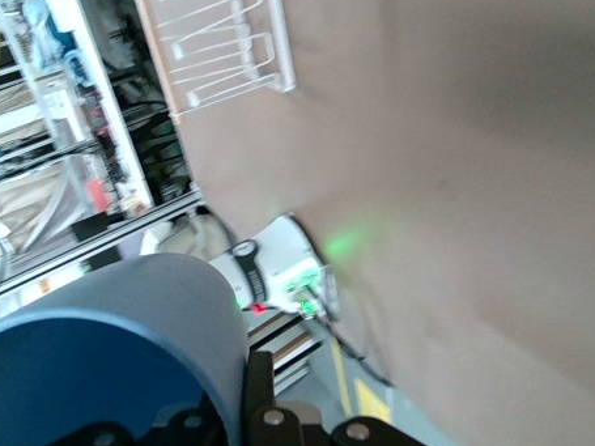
please estimate depth for the cup located at (80,381)
Tell me briefly.
It's about 7.3 inches away.
What's the range from the camera to pixel (247,75)? Tell me briefly.
35.9 inches, roughly.
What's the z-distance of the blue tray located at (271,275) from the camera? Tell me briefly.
I don't see any blue tray in this image.
